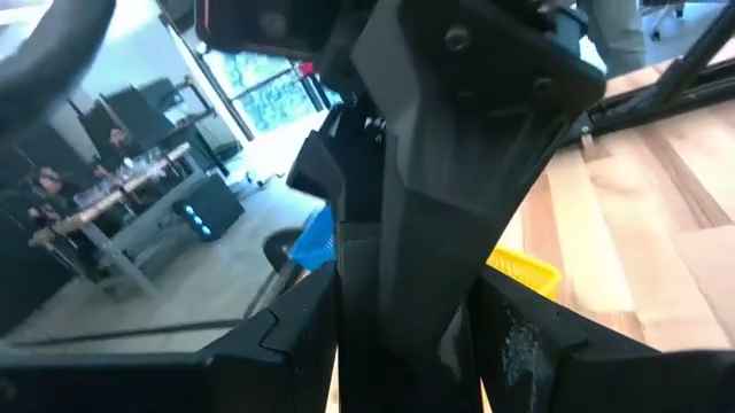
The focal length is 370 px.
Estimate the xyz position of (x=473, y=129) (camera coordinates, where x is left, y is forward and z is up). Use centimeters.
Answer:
(-2.3, 8.3, 1.8)

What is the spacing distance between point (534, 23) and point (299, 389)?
87mm

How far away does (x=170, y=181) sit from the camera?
137.93 inches

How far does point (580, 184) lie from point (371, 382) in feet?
1.423

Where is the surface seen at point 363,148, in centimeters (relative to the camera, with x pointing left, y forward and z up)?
(0.2, 13.6, 2.2)

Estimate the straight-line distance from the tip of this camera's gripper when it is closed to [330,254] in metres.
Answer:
0.382

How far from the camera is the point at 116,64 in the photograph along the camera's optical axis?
3828 millimetres

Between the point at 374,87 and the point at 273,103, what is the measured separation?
496.2 cm

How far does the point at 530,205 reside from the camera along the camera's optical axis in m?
0.446

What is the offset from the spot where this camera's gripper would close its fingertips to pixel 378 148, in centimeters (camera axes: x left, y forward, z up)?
(0.7, 2.8, 4.2)

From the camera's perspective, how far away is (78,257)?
9.980 ft

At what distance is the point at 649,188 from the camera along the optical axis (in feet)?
1.249

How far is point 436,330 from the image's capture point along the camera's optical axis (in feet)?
0.289

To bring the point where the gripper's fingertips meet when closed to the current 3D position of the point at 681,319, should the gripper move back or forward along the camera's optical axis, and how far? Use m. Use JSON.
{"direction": "forward", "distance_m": 0.154}

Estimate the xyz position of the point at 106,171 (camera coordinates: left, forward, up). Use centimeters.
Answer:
(239.4, 334.4, 34.9)

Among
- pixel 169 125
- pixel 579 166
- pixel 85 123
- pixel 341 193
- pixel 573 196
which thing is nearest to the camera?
pixel 341 193

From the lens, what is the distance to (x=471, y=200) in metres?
0.081

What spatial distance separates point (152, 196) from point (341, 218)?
12.202ft

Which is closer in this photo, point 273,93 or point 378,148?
point 378,148

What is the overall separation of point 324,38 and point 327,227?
0.476 meters

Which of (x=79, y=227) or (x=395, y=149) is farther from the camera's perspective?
(x=79, y=227)

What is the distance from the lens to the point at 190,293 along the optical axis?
9.256ft

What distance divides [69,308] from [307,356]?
488.6 centimetres

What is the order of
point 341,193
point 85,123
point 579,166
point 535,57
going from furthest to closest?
point 85,123 > point 579,166 > point 341,193 > point 535,57

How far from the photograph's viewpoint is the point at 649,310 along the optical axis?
0.279m

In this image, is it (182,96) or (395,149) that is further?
(182,96)

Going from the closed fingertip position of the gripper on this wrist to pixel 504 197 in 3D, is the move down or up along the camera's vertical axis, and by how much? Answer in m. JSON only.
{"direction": "up", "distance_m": 0.022}
